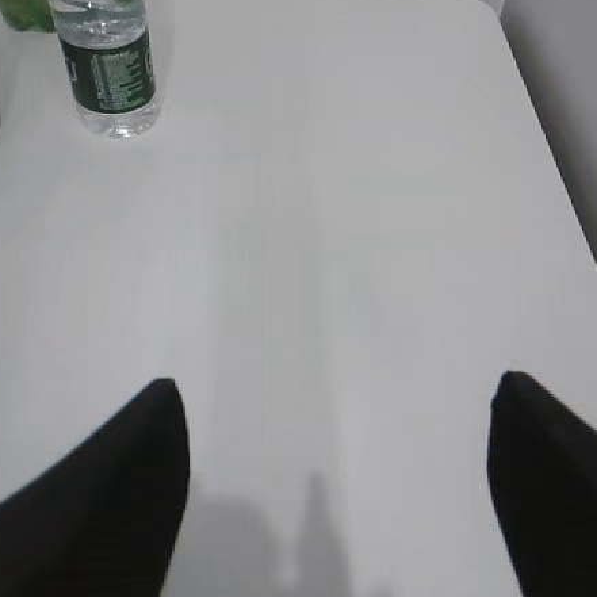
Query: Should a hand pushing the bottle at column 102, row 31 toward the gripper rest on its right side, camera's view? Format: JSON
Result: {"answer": "no"}
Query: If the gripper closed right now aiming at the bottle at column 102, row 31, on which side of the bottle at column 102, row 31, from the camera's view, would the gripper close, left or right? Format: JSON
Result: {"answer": "right"}
